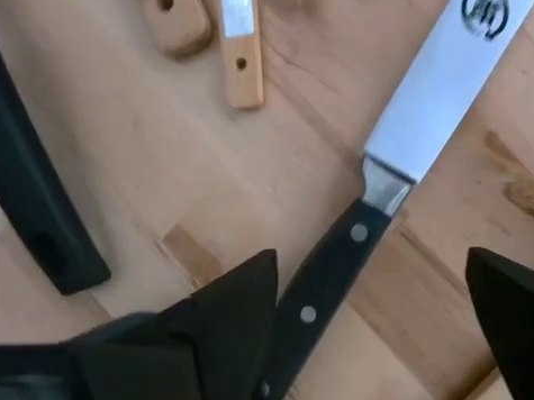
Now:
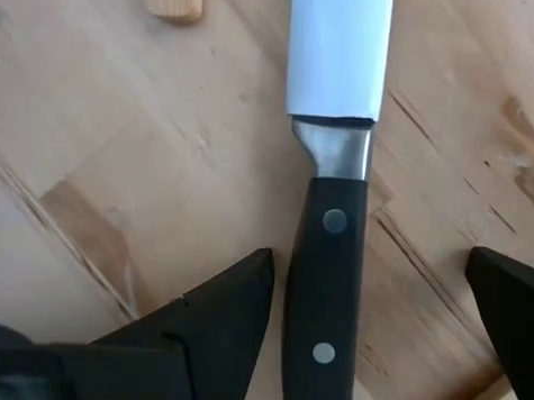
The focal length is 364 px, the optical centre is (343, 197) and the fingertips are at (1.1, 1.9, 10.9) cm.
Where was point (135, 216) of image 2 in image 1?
[226, 246]
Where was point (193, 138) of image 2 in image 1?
[264, 188]
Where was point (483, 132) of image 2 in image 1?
[473, 159]
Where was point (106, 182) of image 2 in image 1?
[205, 224]
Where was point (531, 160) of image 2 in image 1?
[513, 176]
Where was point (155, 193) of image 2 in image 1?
[239, 229]
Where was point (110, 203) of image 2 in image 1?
[209, 239]
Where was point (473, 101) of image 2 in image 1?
[462, 138]
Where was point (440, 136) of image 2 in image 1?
[441, 166]
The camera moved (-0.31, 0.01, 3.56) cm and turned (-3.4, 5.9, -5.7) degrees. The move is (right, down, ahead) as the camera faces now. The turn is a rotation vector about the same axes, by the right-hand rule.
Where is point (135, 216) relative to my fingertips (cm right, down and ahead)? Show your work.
In image 1: (226, 246)
Lens distortion: small
With the camera's turn undone = (226, 246) rotated by (3.4, -5.9, 5.7) degrees = (180, 212)
Shift in x = 180 − 135 = 45 px
Pixels from centre = 180 − 343 = -163 px
Depth = (focal length × move right − pixels from centre × move ahead) ÷ shift = (364 × (-0.31) − (-163) × 3.56) ÷ 45 = (-112.84 − (-580.28)) ÷ 45 = 467.44 ÷ 45 = 10.4 cm
Right of the camera = (x − centre x) × depth ÷ focal length = (135 − 343) × 10.4 ÷ 364 = -5.9 cm
Down from the camera = (y − centre y) × depth ÷ focal length = (216 − 197) × 10.4 ÷ 364 = 0.5 cm
Offset = (right, down, depth) − fingertips = (-5.9, 0.5, 10.4) − (1.1, 1.9, 10.9) = (-7.0, -1.4, -0.5) cm
Between the fingers? no
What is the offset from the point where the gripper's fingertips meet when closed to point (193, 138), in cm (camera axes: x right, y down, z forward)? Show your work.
In image 1: (264, 188)
Lens distortion: small
With the camera's turn undone = (264, 188) rotated by (3.4, -5.9, 5.7) degrees = (226, 156)
Shift in x = 226 − 193 = 33 px
Pixels from centre = 226 − 343 = -117 px
Depth = (focal length × move right − pixels from centre × move ahead) ÷ shift = (364 × (-0.31) − (-117) × 3.56) ÷ 33 = (-112.84 − (-416.52)) ÷ 33 = 303.68 ÷ 33 = 9.2 cm
Right of the camera = (x − centre x) × depth ÷ focal length = (193 − 343) × 9.2 ÷ 364 = -3.8 cm
Down from the camera = (y − centre y) × depth ÷ focal length = (138 − 197) × 9.2 ÷ 364 = -1.5 cm
Offset = (right, down, depth) − fingertips = (-3.8, -1.5, 9.2) − (1.1, 1.9, 10.9) = (-4.9, -3.4, -1.7) cm
Between the fingers? no
